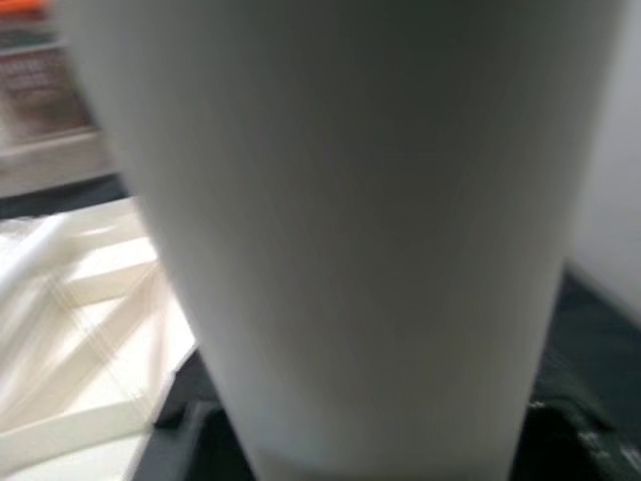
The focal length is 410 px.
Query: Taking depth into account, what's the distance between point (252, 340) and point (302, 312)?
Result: 9 millimetres
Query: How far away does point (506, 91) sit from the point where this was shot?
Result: 41 millimetres
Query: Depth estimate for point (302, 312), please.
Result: 52 millimetres
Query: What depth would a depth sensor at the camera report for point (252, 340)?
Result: 56 millimetres
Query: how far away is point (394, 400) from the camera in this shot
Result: 58 millimetres
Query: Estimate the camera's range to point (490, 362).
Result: 56 millimetres
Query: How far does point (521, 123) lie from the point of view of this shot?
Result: 43 millimetres
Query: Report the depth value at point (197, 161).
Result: 47 millimetres
